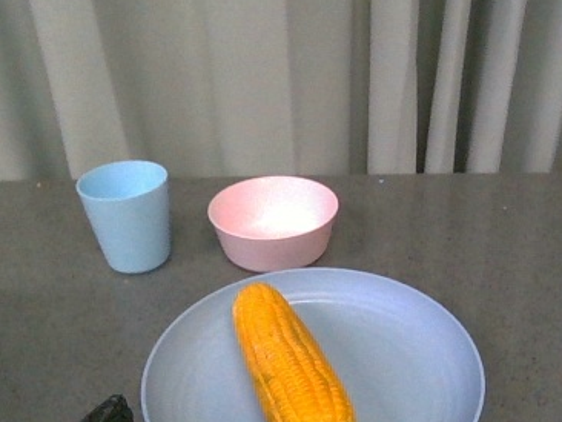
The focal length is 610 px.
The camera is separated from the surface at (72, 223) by 655 millimeters.
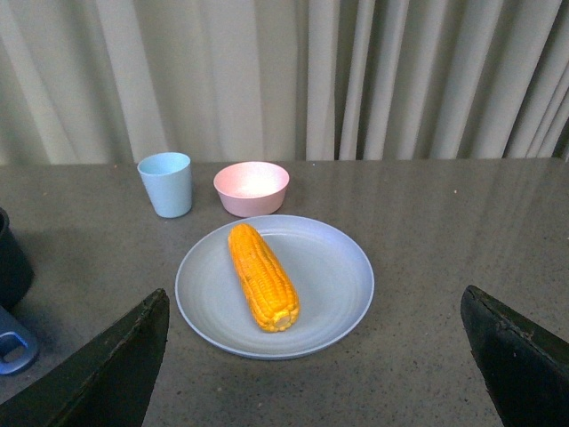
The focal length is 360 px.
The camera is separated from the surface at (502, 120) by 671 millimeters.
